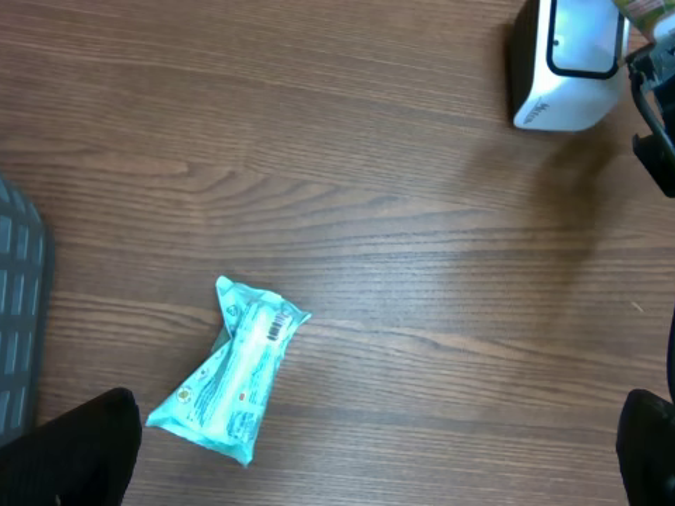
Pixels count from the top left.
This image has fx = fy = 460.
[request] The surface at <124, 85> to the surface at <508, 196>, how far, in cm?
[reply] approx. 36.7 cm
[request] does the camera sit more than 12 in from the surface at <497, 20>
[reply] yes
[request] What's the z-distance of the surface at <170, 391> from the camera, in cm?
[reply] approx. 37.5 cm
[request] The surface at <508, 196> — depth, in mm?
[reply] approx. 434 mm
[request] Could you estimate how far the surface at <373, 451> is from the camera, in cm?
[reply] approx. 37.9 cm
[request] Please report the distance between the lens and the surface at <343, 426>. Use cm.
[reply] approx. 38.1 cm
